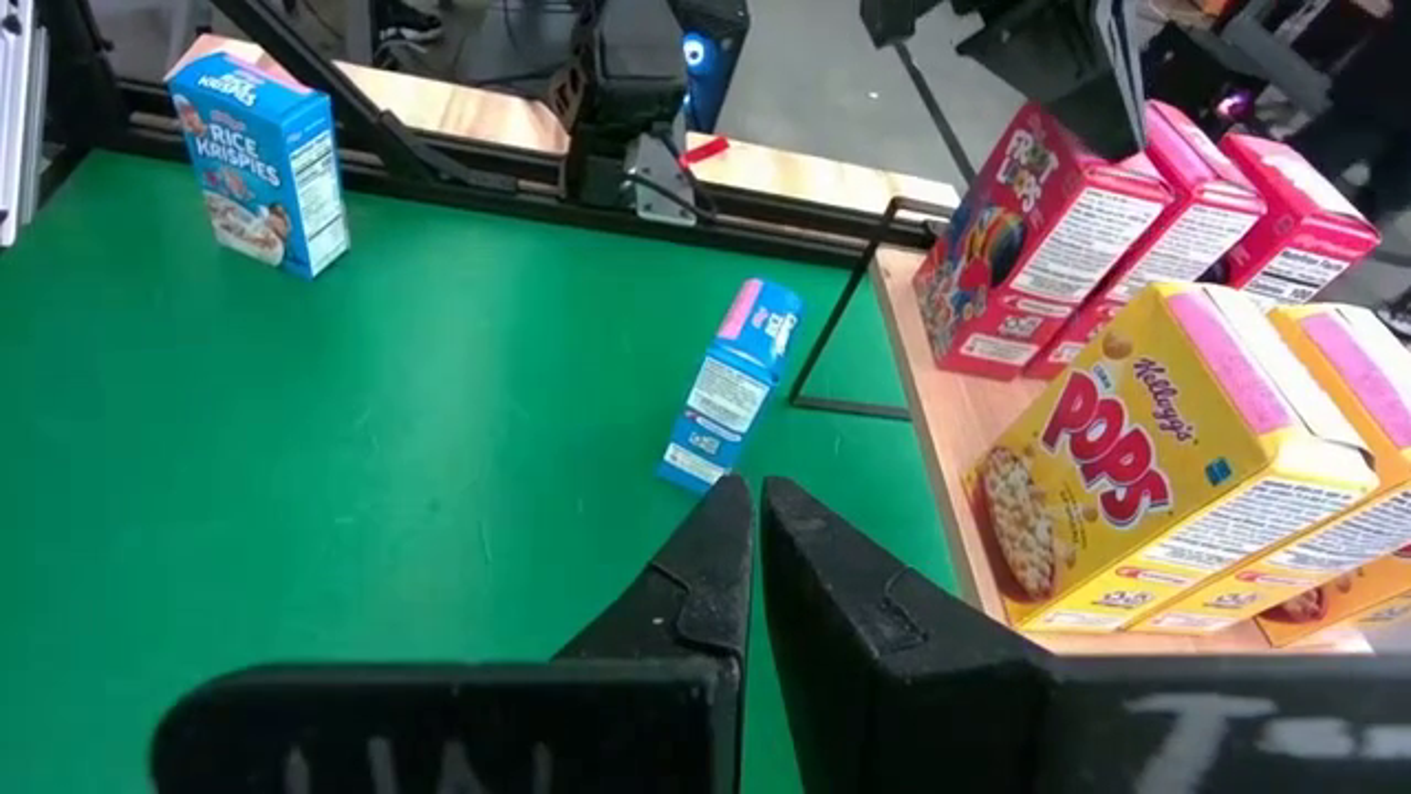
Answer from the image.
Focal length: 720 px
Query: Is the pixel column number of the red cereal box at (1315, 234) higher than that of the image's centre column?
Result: Yes.
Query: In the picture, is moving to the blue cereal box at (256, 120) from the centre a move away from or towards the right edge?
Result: Away from.
